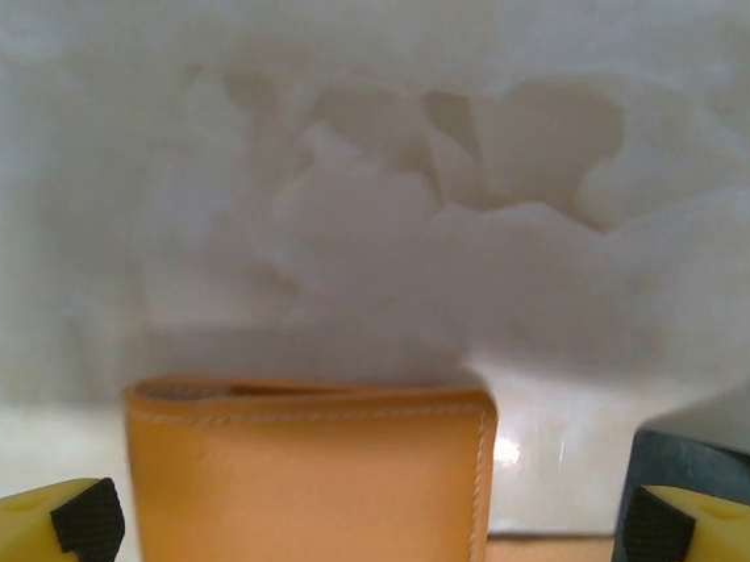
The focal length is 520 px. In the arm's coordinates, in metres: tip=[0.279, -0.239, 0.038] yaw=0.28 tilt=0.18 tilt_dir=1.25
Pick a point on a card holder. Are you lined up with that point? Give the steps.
Card holder: at (305, 506)
Where the gripper would land: (367, 472)
Gap right in the picture ≈ -0.012 m
Gap up in the picture ≈ -0.007 m
Picture right, in the arm's axes = (cos(yaw), sin(yaw)) = (cos(0.28), sin(0.28)) = (0.961, 0.276)
Picture up, in the arm's axes = (-sin(yaw), cos(yaw)) = (-0.276, 0.961)
Move = gap right × picture right + gap up × picture up = -0.012 × (0.961, 0.276) + (-0.007) × (-0.276, 0.961) = (-0.010, -0.010) m
Target = tip + move = (0.279, -0.239) + (-0.010, -0.010) = (0.269, -0.249) m
Distance to move = √((-0.010)² + (-0.010)²) = 0.014 m
Lined up (within 0.02 m)? 0.014 < 0.02, so yes
